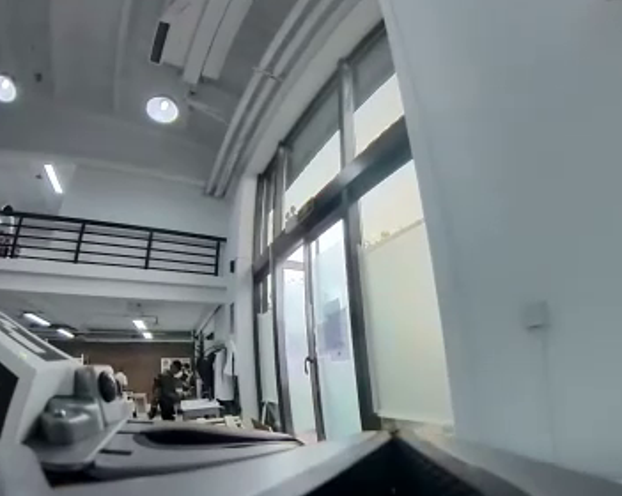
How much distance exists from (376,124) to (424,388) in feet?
7.08

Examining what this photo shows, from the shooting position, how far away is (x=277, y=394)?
2.98m

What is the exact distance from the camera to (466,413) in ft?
2.40

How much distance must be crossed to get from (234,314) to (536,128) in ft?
13.87

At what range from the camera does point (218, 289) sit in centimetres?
527.5

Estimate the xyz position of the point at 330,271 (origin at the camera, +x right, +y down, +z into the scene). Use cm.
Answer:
(16.9, 21.2, 242.0)

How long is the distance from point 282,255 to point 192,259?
2.69 meters

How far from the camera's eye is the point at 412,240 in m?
1.62

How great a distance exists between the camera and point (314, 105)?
12.202 feet

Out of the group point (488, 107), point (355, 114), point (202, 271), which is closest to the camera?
point (488, 107)

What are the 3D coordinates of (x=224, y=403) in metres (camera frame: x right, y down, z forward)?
(-1.358, 2.131, 3.547)

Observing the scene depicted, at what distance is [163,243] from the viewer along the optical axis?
523.7cm

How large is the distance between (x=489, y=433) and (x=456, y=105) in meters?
1.42

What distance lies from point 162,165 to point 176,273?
228.4cm

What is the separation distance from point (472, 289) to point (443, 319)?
166mm

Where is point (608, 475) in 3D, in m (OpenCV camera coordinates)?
(0.764, 0.614, 0.254)

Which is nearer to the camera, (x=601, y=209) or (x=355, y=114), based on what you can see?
(x=601, y=209)

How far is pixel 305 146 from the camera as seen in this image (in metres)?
3.77

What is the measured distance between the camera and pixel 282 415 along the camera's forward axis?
2.83m

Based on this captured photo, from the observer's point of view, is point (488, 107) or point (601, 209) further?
point (488, 107)

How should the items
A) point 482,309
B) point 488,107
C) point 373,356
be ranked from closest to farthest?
point 482,309
point 488,107
point 373,356

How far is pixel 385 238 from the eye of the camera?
186.5 centimetres

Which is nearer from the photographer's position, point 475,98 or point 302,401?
point 475,98
